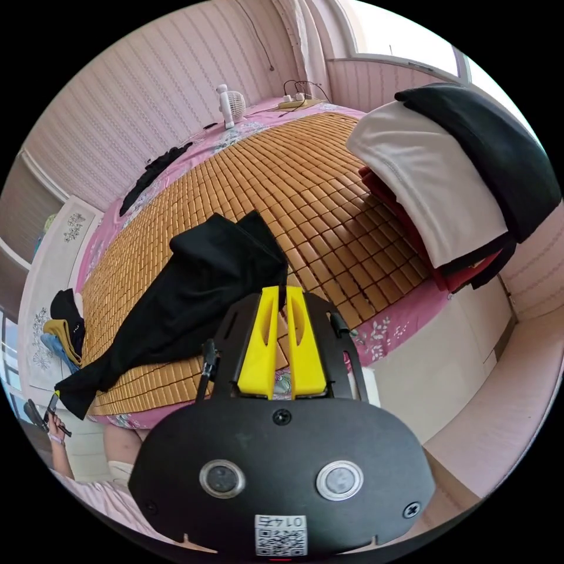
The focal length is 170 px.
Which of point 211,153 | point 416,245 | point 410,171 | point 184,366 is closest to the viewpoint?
point 410,171

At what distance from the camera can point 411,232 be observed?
188 millimetres

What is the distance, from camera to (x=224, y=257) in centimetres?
29.5

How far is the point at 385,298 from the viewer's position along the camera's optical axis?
223mm

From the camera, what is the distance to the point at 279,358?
0.762ft

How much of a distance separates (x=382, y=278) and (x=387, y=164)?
16.6 centimetres

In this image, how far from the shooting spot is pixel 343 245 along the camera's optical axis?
0.883 ft

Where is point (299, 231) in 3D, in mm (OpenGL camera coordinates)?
(29, 107, -298)

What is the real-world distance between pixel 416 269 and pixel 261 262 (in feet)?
0.882

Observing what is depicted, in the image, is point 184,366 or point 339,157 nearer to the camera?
point 184,366

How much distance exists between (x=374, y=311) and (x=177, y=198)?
71.9 cm

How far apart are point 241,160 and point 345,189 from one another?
1.315ft

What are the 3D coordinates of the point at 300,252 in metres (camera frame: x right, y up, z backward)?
(0.030, 0.063, -0.284)

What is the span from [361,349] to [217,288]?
0.263 m

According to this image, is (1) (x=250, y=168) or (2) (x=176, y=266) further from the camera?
(1) (x=250, y=168)

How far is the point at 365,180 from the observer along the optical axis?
23.3 cm

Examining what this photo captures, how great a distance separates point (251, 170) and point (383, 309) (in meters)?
0.507

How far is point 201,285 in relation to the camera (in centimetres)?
29.7

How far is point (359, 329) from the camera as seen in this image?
22.2cm

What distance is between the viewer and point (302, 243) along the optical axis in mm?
287

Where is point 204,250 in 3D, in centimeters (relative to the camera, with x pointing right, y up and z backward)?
(-15.6, 7.3, -29.8)

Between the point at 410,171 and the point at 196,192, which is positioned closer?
the point at 410,171

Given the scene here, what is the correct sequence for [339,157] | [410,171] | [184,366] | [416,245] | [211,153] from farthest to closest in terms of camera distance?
[211,153] → [339,157] → [184,366] → [416,245] → [410,171]
